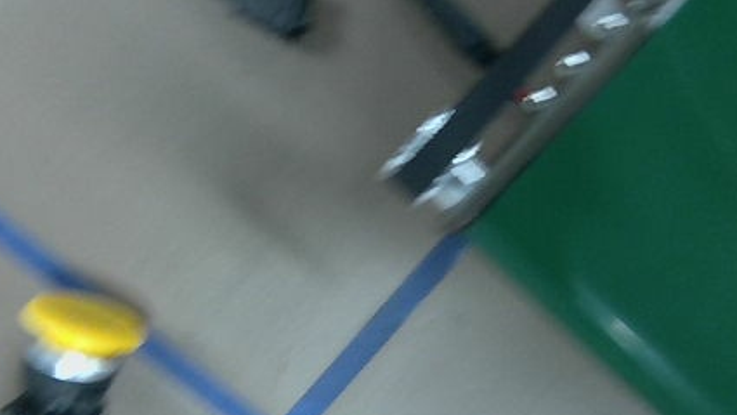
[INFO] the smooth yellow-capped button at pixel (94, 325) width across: 2.1 cm
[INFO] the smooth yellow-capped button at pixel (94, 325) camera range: 27.4 cm
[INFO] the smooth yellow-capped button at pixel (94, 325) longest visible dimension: 4.1 cm
